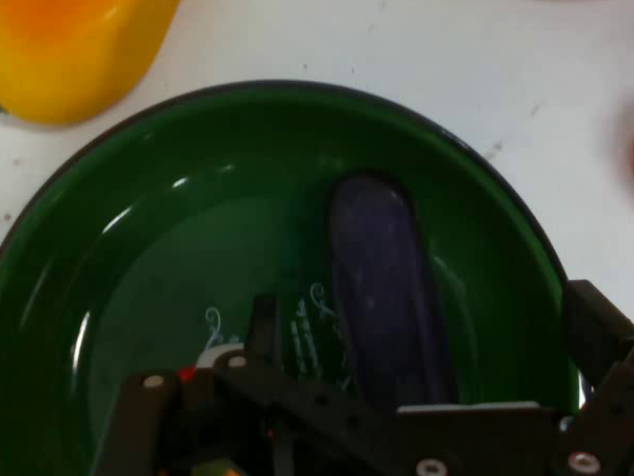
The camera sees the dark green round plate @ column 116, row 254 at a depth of 10in.
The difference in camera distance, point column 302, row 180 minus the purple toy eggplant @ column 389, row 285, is 2in.
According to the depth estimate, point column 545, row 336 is 9in from the camera.
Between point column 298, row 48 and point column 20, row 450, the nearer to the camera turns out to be point column 20, row 450.
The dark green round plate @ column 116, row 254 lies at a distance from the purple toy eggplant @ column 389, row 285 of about 5in.
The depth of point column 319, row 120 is 10in.
